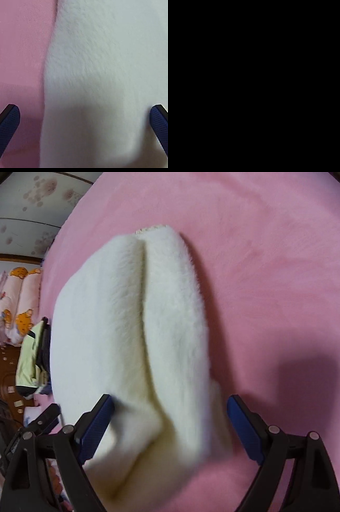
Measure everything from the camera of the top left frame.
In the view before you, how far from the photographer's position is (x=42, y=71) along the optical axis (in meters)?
0.207

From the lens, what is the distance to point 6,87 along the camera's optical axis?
0.195m

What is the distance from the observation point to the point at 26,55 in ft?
0.668

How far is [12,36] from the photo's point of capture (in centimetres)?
20.0

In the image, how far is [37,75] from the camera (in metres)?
0.205

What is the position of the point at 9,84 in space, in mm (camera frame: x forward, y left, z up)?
(196, 103, -3)

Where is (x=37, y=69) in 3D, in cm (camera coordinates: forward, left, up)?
(20.6, 6.3, 1.9)

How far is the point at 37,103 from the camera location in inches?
7.98

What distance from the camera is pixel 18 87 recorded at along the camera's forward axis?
199 mm

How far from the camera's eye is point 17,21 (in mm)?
202

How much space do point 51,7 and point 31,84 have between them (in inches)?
4.73

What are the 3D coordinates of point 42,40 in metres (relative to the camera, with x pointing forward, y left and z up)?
(0.210, 0.059, 0.061)

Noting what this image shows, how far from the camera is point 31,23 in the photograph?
0.207 m

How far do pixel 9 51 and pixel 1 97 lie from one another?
6.5 cm
